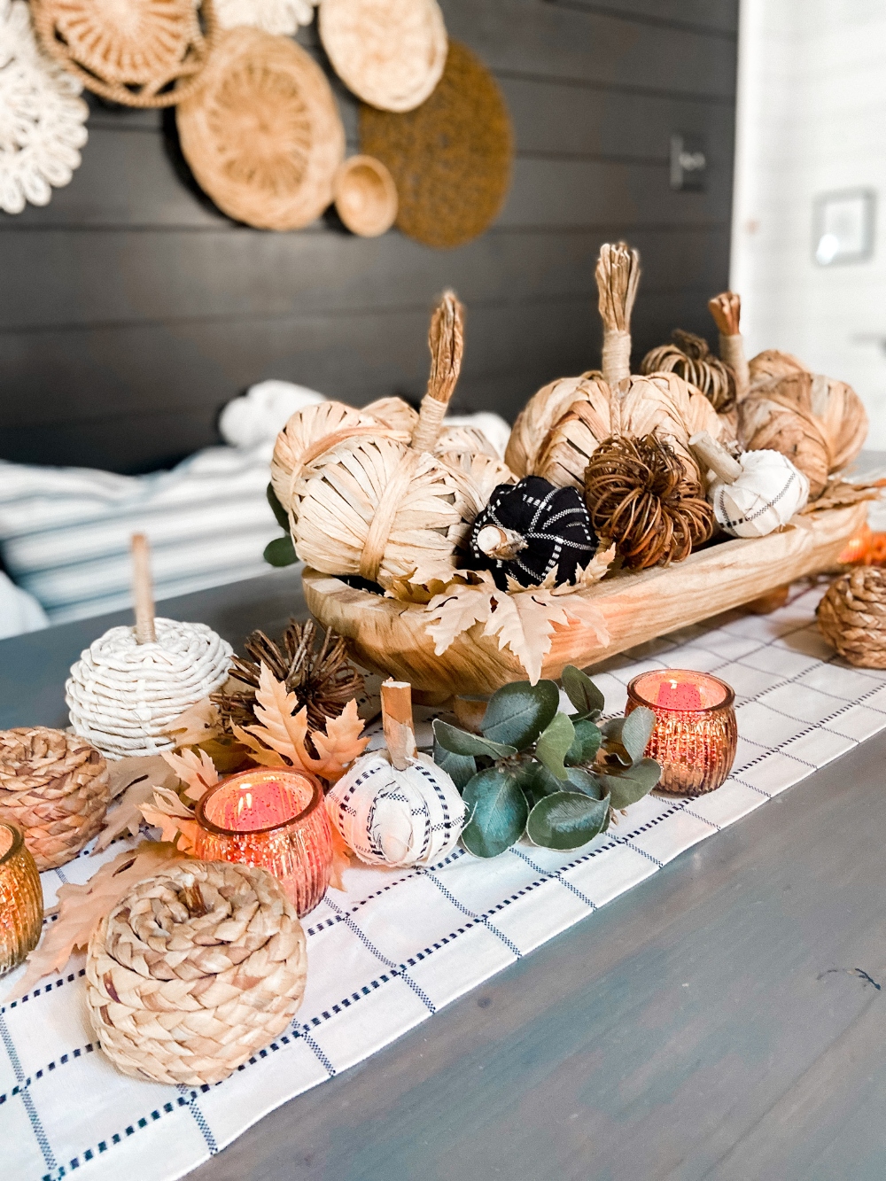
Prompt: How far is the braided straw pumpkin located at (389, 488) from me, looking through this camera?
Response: about 79.8 centimetres

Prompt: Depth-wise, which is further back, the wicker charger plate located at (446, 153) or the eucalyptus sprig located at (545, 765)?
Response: the wicker charger plate

